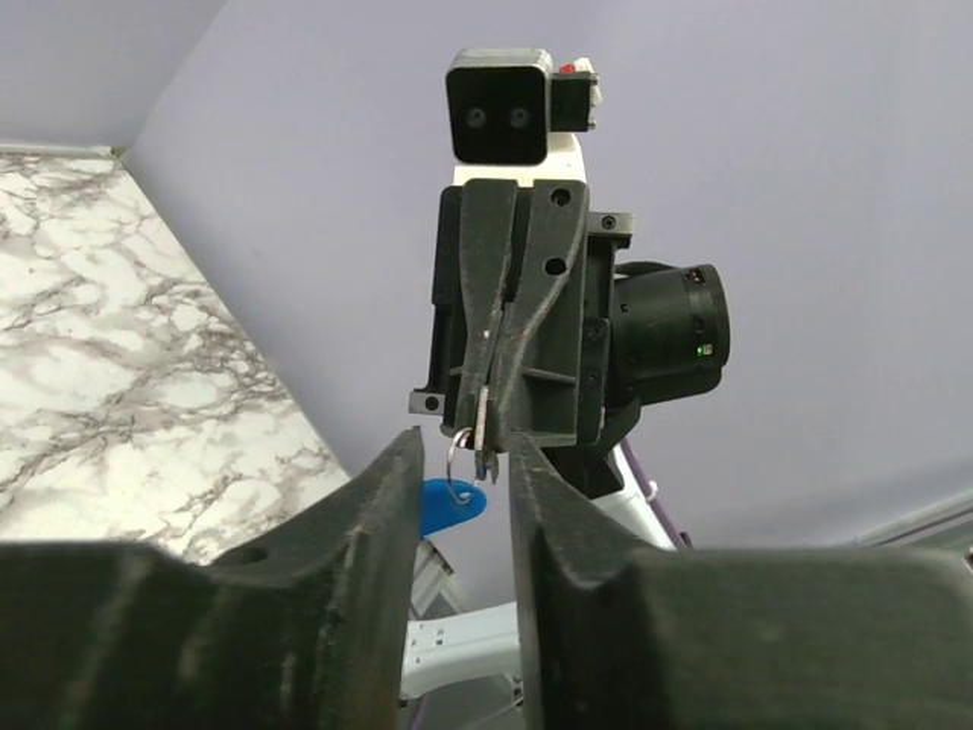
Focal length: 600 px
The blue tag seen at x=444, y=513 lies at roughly 15.7 centimetres from the camera.
